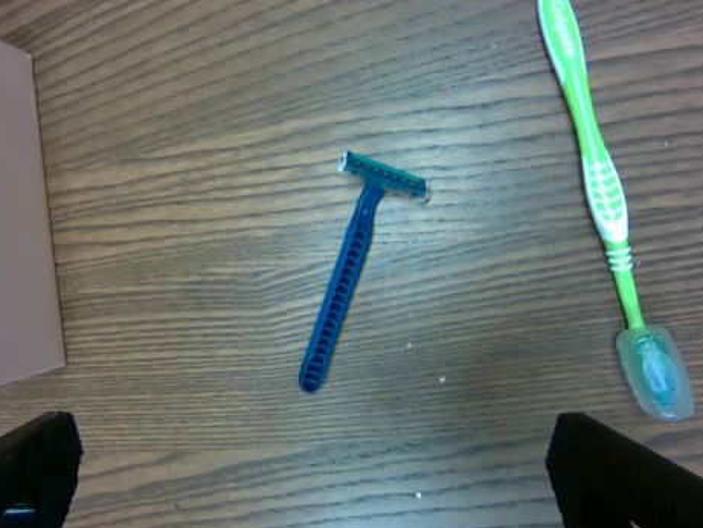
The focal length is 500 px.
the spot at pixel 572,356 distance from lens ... 22.7 centimeters.
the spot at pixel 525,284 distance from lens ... 23.0 centimeters.
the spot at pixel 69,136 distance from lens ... 27.3 centimeters.
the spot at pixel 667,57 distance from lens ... 22.0 centimeters.
